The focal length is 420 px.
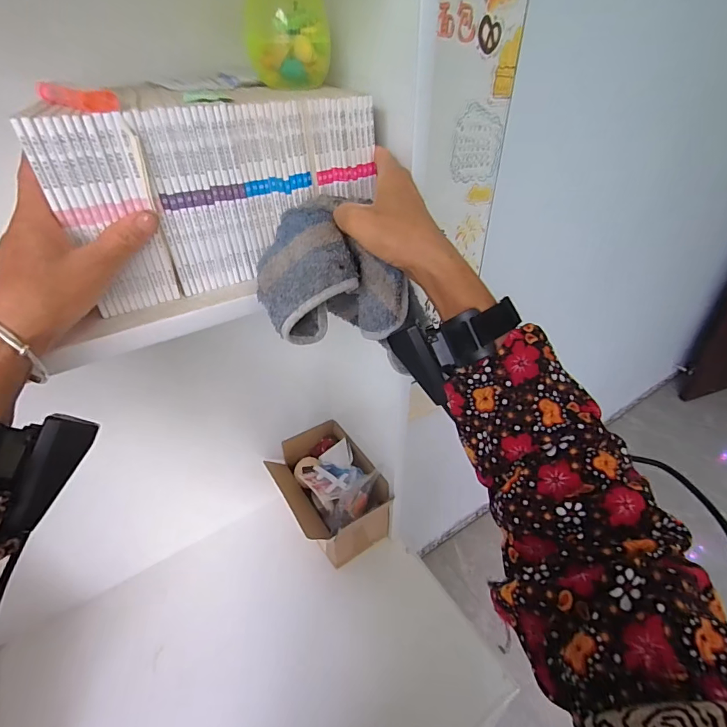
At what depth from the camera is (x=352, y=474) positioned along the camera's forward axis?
712 millimetres

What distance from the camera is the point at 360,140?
37.3cm

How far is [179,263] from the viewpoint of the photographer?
34.4 cm

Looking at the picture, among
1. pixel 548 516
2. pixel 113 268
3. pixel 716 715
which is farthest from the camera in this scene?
pixel 113 268

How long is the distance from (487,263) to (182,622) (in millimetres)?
2167

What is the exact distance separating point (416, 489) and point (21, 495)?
1.371 metres

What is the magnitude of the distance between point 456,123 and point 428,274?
0.488 meters

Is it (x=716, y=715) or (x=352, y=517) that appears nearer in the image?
(x=716, y=715)

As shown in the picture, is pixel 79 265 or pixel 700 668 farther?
pixel 79 265

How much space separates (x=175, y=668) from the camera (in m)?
0.611

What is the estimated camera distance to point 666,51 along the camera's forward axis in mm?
1540

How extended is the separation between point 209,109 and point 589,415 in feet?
1.092

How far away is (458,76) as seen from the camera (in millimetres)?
621

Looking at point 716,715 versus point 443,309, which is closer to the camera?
point 716,715

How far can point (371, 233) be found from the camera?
313mm

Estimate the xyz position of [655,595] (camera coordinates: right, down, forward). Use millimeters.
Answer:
(142, 112, 204)

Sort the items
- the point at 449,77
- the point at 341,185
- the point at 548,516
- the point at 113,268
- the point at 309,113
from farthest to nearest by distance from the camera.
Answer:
the point at 449,77
the point at 341,185
the point at 309,113
the point at 113,268
the point at 548,516

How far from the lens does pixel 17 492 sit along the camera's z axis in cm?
25.9

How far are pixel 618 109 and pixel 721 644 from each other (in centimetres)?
214.1

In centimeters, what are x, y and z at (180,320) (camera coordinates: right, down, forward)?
(-14.7, -3.4, 34.5)

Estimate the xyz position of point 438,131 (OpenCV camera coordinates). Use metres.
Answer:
(0.119, -0.369, 0.662)

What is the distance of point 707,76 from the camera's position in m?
1.449
